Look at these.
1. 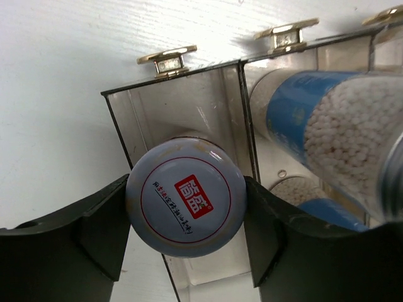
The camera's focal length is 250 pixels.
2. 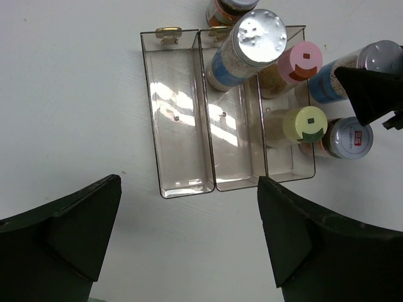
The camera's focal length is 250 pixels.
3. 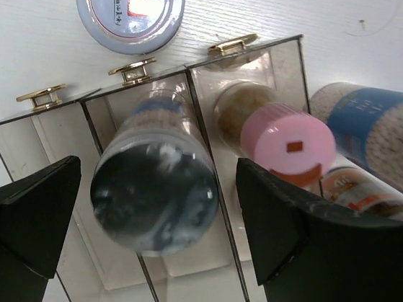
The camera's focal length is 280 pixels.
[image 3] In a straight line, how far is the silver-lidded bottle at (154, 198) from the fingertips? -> 2.9 centimeters
